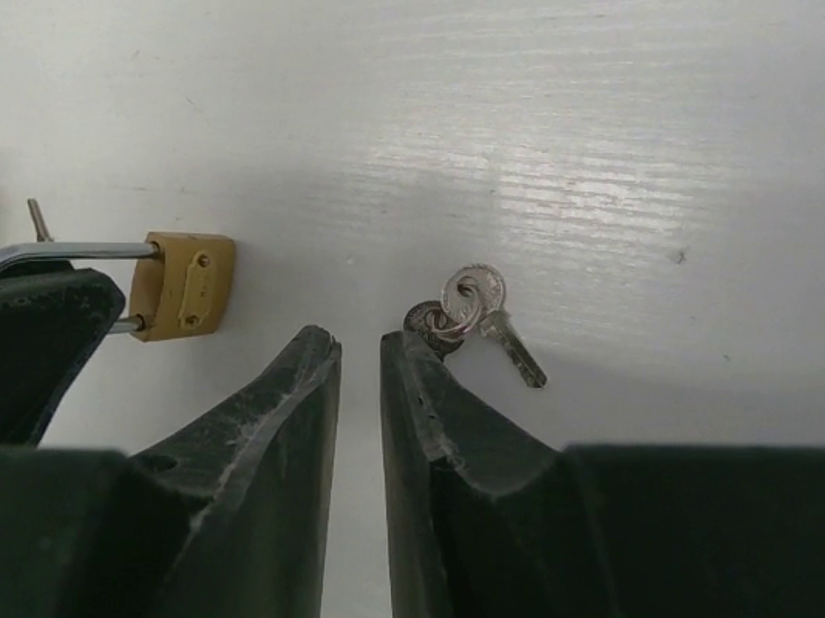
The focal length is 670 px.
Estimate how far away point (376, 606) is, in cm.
17.9
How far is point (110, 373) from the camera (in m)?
0.223
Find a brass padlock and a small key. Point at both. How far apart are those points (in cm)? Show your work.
Brass padlock: at (179, 291), depth ≈ 18.3 cm
Small key: at (434, 320), depth ≈ 16.9 cm
Offset across the image ≈ 6.9 cm
Depth offset = 18.3 - 16.9 = 1.4 cm
Straight-line distance = √(offset across the image² + depth offset²) = √(6.9² + 1.4²) = 7.0 cm
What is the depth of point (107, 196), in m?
0.223
